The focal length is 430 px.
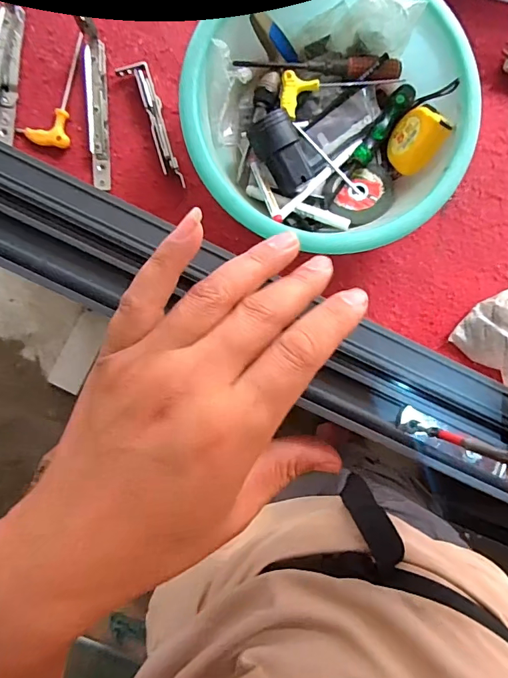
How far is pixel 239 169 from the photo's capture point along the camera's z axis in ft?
1.790

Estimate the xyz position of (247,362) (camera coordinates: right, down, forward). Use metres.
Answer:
(-0.003, 0.010, 0.191)

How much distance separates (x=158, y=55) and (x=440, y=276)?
0.470 m

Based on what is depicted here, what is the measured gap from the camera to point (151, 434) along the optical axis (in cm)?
17.6

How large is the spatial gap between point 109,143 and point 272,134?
0.704 ft

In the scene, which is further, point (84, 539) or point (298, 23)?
point (298, 23)

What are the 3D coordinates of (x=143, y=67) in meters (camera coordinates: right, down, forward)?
(-0.138, -0.337, 0.537)

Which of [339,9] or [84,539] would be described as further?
[339,9]

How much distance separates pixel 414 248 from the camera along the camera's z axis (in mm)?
573

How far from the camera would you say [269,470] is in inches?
8.64

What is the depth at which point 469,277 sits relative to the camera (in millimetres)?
576

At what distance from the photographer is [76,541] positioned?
177 mm

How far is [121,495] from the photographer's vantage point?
0.571 ft

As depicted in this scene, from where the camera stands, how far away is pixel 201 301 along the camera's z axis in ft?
0.630

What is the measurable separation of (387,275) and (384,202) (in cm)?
9.5

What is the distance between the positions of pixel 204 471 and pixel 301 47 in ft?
1.891

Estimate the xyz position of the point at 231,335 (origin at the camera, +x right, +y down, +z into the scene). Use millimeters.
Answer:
(-10, -1, 189)

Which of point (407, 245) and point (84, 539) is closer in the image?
point (84, 539)

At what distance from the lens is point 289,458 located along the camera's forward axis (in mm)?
225

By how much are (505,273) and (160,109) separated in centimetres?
49.7

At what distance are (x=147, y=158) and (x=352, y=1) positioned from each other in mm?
304
